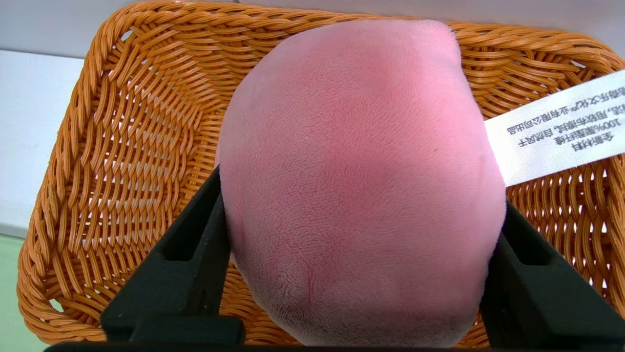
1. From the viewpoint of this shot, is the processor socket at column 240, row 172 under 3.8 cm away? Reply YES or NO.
Not in this picture
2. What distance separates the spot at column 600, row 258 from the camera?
15.1 cm
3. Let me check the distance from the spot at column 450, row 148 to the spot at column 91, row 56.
21.1 cm
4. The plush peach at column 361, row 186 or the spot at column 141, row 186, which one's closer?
The plush peach at column 361, row 186
